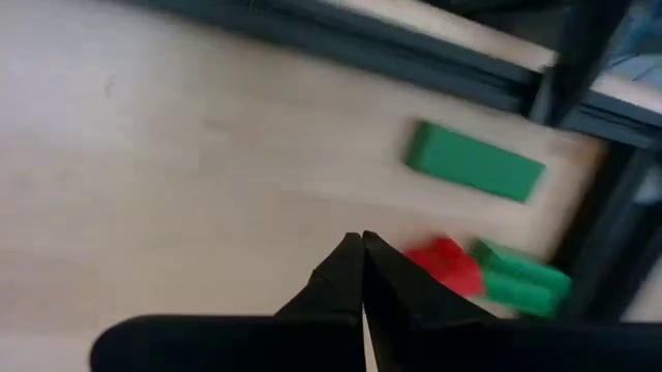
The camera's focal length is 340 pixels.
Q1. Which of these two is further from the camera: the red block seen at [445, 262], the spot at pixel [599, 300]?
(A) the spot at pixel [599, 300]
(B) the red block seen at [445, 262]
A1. A

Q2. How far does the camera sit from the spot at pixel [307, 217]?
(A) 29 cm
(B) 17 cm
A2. B

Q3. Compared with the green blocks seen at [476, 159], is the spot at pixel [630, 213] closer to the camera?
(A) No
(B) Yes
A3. A

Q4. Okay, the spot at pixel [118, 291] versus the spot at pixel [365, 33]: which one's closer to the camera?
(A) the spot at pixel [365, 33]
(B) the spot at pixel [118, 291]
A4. A

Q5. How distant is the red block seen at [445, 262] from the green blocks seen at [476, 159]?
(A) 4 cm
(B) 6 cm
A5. B

